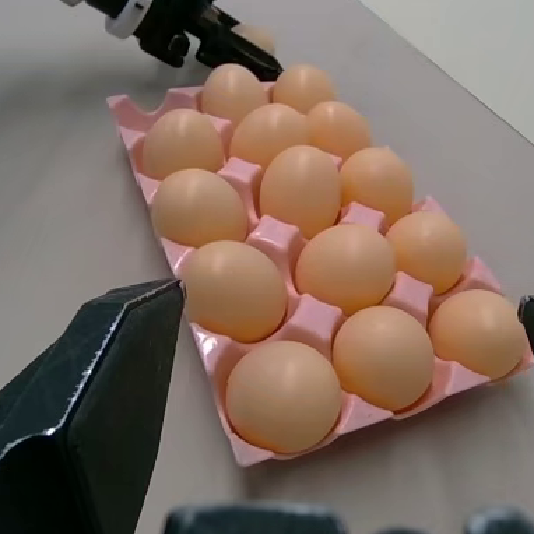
**Looking at this image, is the egg narrow enough for a gripper whose fingers open to 2 cm? Return JSON.**
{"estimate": false}

**Relative to the egg located at (284, 393), how far left/right, up/down and forward/back is the pink carton located at (312, 323), using the camera's directions? Give it in cm. A rough figure will do. Positive means right and up and forward. Return JSON.**
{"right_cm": 1, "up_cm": 2, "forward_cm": 3}

